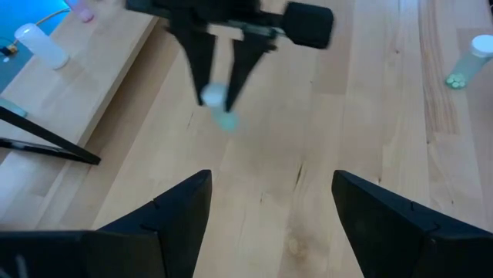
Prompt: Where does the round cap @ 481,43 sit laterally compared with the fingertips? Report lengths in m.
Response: 0.240m to the right.

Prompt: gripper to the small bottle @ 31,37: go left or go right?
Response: Left.

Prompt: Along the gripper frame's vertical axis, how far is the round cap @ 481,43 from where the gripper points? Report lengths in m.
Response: 0.063m up.

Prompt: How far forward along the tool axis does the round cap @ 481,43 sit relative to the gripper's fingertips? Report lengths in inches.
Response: About 7.5in.

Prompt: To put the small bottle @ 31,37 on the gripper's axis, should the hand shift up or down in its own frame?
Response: Up.

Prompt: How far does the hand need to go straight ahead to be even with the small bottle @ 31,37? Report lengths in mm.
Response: About 295mm.

